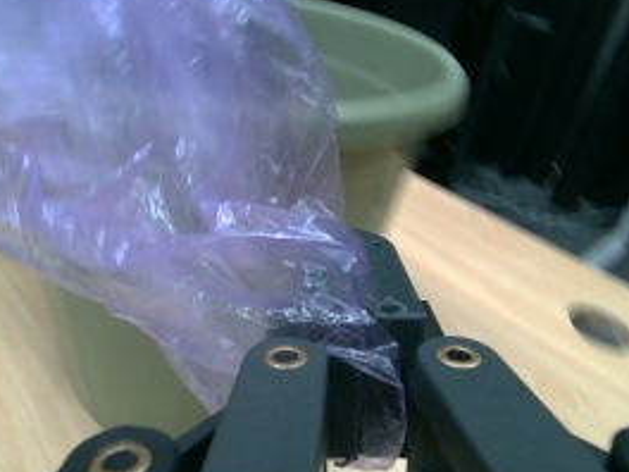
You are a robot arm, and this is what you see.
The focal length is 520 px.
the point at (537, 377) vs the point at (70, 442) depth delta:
9.7 centimetres
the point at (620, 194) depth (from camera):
197.6 centimetres
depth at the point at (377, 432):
8.3 centimetres
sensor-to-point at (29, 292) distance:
34.8 centimetres
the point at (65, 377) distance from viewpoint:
29.5 centimetres
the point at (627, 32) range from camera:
178.4 centimetres
